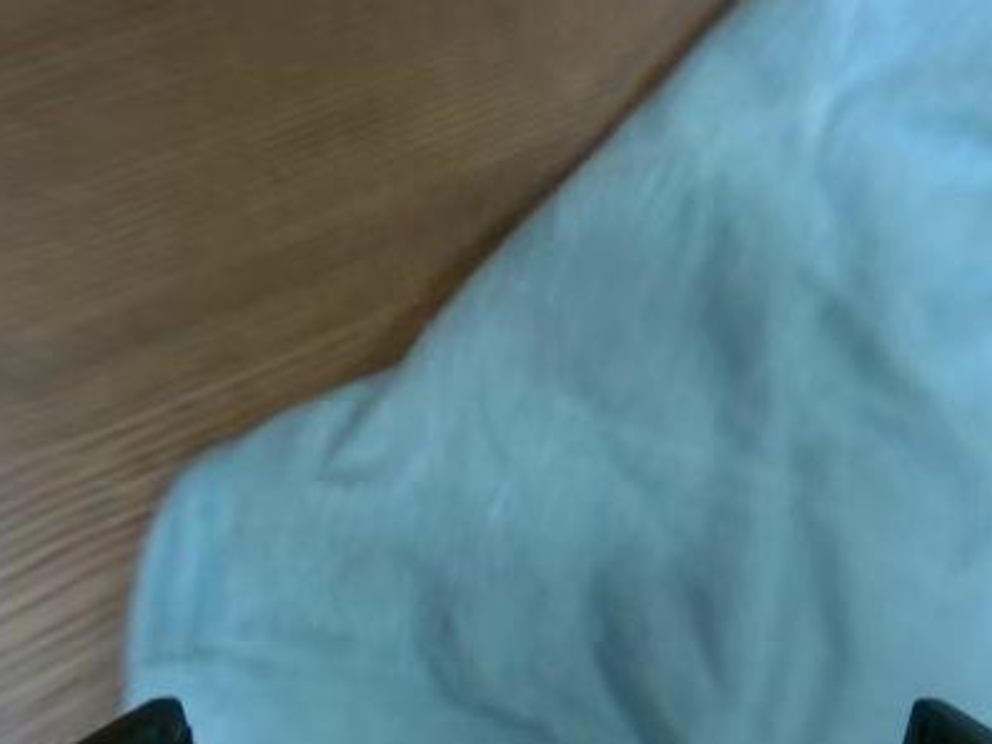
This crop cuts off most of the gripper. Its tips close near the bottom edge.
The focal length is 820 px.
What's the depth of the blue fabric at pixel [862, 429] in this frame? No need to be exact.
Answer:
~22 cm
With respect to the gripper, is the blue fabric at pixel [862, 429] located on the left or on the right?
Answer:
Right
